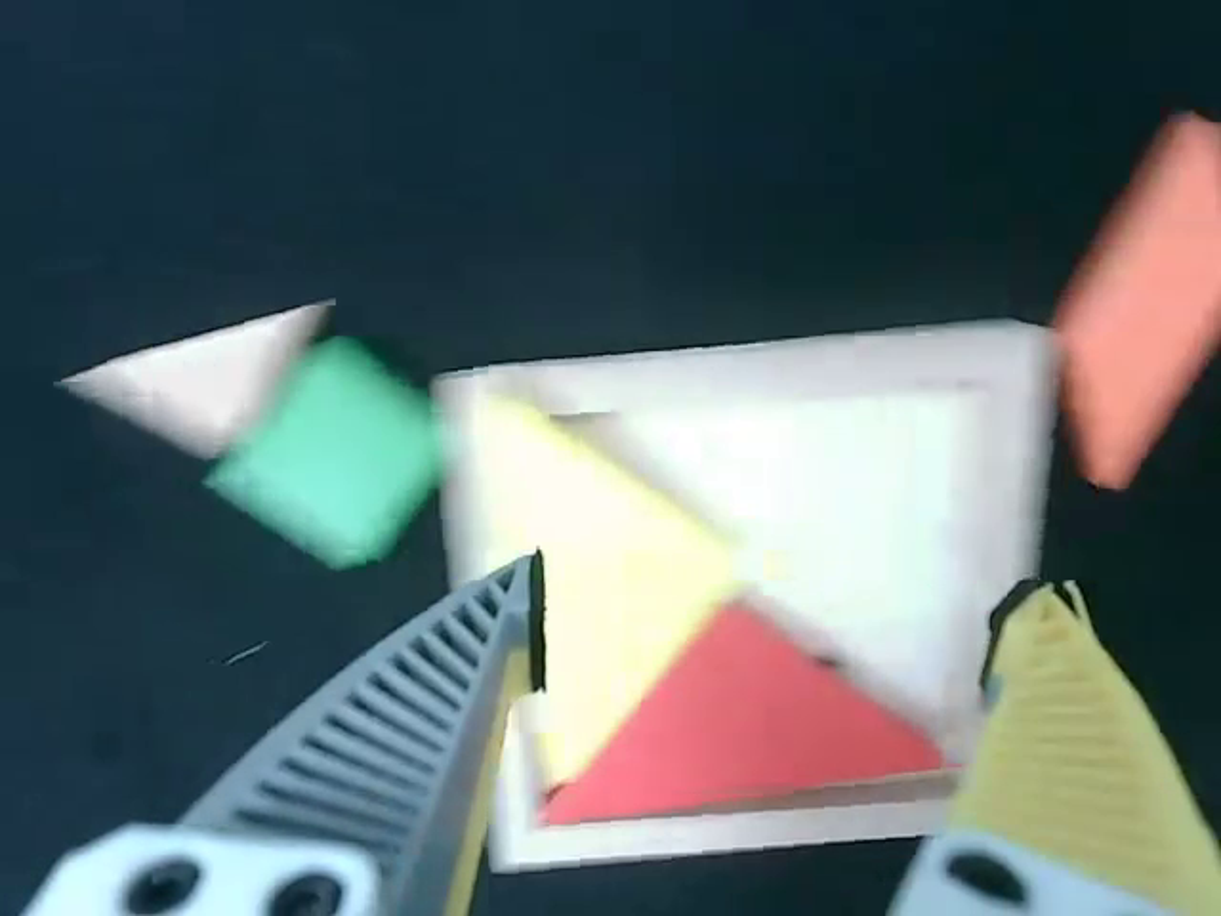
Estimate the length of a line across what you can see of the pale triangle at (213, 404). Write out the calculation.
Actual size ≈ 2.6 cm
Edges: (195, 337), (226, 449)
Size in the image = √((226 − 195)² + (449 − 337)²) = 116 px
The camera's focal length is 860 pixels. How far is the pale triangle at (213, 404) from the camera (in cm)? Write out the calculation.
Distance from the camera = focal length × actual size ÷ size in the image = 860 × 2.6 ÷ 116 = 19.3 cm
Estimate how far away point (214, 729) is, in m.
0.218
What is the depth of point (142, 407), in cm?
19.7
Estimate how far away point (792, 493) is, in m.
0.202
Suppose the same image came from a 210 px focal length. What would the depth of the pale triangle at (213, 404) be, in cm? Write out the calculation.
Distance from the camera = focal length × actual size ÷ size in the image = 210 × 2.6 ÷ 116 = 4.7 cm
